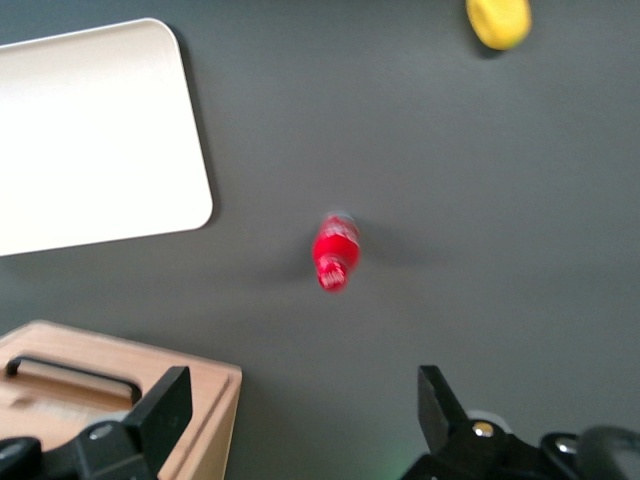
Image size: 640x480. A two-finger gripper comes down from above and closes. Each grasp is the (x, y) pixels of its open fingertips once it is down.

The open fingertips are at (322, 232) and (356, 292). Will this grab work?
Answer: Yes

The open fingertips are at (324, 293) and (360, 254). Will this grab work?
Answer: Yes

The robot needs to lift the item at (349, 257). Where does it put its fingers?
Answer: [[309, 243], [346, 293]]

